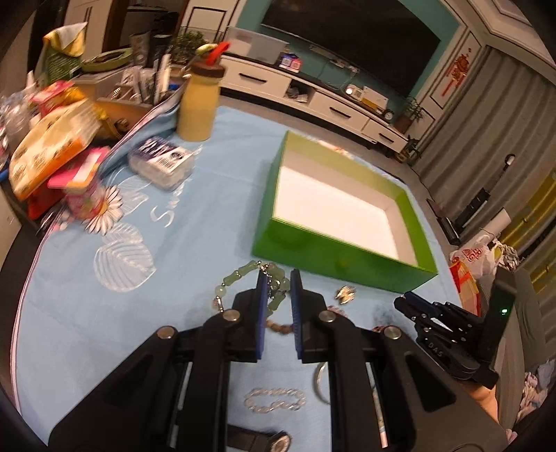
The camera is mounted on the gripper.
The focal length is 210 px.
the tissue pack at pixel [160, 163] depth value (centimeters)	23.8
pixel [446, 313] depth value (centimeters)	19.1
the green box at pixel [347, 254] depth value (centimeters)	22.4
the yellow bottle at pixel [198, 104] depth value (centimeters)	29.4
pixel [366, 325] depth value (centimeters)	23.9
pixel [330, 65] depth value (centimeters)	159.7
